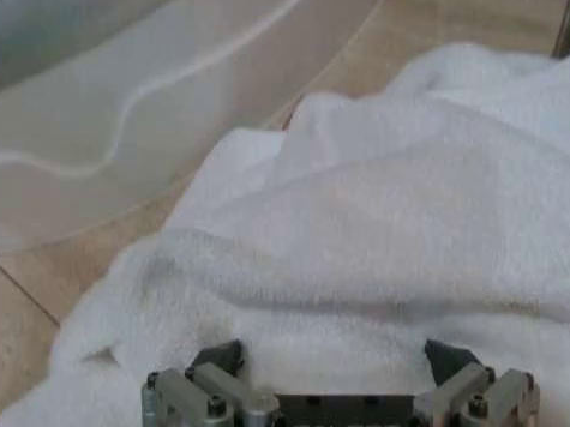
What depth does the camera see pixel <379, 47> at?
I'd say 35.6 centimetres.

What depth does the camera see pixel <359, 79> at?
I'd say 34.6 centimetres.

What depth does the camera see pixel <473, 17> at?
I'd say 34.5 centimetres.

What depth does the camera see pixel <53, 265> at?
I'd say 34.7 centimetres.

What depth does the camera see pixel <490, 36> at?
I'd say 33.8 centimetres.

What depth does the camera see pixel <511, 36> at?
I'd say 32.9 centimetres.

